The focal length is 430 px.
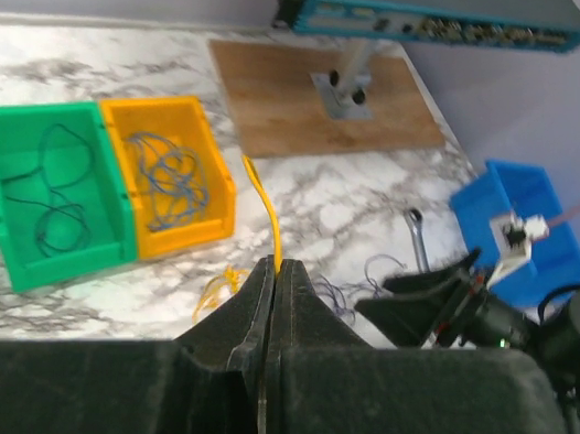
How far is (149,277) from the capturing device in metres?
0.509

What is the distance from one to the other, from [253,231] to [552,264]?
54.6 cm

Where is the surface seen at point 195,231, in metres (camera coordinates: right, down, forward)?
(-0.111, 0.018, 0.514)

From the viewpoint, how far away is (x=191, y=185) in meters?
0.571

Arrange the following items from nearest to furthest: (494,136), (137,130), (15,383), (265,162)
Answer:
(15,383)
(137,130)
(265,162)
(494,136)

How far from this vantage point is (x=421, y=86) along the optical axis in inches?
36.15

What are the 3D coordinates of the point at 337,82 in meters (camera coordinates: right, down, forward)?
(0.079, -0.222, 0.707)

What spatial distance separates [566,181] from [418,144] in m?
0.270

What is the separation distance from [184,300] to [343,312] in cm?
21.9

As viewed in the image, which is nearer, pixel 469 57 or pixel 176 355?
pixel 176 355

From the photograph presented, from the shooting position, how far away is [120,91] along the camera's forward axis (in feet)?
1.968

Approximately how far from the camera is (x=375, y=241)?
0.681 meters

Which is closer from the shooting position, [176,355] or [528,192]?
[176,355]

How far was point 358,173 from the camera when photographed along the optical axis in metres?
0.730

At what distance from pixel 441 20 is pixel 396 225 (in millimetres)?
346

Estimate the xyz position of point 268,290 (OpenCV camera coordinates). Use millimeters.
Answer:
(-5, 19, 110)

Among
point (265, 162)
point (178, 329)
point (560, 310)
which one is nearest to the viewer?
point (560, 310)

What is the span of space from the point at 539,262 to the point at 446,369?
87.0cm

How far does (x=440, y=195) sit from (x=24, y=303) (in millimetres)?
666

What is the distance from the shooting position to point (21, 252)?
459mm

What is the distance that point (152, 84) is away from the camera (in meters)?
0.629

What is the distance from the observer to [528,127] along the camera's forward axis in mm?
798

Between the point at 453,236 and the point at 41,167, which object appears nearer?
the point at 41,167
